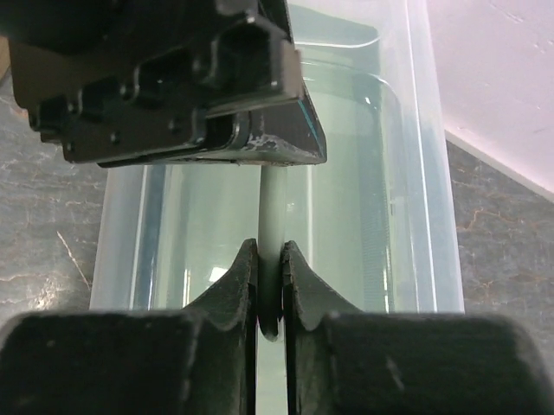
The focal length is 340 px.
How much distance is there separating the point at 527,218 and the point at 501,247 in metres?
0.101

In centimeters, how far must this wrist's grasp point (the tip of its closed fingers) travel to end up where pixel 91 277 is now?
27.8

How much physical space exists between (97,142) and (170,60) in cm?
3.3

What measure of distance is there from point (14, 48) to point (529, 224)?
75.2 cm

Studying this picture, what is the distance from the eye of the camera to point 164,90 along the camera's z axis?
6.9 cm

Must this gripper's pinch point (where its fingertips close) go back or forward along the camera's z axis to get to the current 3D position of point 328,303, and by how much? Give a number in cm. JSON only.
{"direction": "back", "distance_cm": 6.8}

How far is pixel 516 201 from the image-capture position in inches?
24.24

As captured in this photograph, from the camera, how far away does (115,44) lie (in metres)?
0.069

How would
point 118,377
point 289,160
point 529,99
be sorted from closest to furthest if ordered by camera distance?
point 118,377 < point 289,160 < point 529,99

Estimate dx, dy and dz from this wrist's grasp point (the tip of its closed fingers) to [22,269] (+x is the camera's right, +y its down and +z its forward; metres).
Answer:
(-0.246, 0.042, 0.179)

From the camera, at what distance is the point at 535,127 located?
54.9cm

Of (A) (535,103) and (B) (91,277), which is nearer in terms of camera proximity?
(B) (91,277)

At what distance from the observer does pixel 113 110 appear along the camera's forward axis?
0.257 feet

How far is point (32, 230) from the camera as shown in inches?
13.34

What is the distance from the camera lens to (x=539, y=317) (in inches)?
22.30

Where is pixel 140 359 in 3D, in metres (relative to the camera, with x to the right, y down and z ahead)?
(-0.013, 0.014, 0.032)

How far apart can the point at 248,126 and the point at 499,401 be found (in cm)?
6.5

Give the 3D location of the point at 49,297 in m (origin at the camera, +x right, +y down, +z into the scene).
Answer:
(-0.223, 0.088, 0.331)

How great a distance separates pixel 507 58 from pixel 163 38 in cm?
54.9

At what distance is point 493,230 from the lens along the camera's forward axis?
57.6 centimetres

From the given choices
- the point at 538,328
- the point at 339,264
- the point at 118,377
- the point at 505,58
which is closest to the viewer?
the point at 118,377

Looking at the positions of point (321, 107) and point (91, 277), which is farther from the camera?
point (91, 277)

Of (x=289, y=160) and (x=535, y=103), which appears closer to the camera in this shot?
(x=289, y=160)

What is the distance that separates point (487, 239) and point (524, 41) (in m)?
0.302

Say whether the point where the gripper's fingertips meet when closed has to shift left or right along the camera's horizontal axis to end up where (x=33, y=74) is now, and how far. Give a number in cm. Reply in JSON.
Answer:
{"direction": "left", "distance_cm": 6.1}

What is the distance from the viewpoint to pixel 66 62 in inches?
3.11

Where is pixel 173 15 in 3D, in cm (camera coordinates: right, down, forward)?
(-1.8, -3.5, 6.0)
